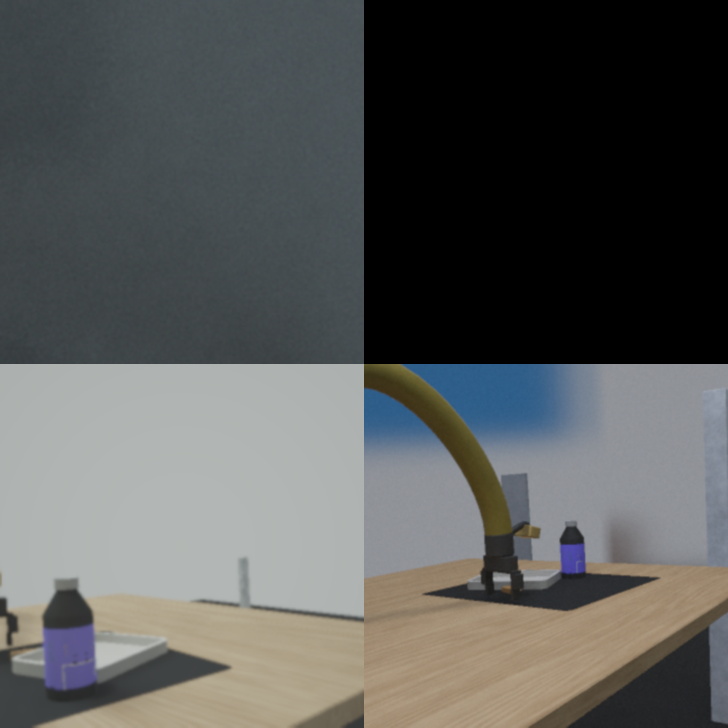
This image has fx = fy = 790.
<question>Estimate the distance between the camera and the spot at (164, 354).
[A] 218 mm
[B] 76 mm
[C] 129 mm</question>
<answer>[C] 129 mm</answer>
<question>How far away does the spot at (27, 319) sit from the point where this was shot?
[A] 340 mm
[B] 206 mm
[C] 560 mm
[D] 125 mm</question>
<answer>[D] 125 mm</answer>
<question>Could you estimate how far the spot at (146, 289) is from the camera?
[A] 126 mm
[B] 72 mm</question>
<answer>[A] 126 mm</answer>
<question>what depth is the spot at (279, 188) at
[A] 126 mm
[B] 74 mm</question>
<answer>[A] 126 mm</answer>
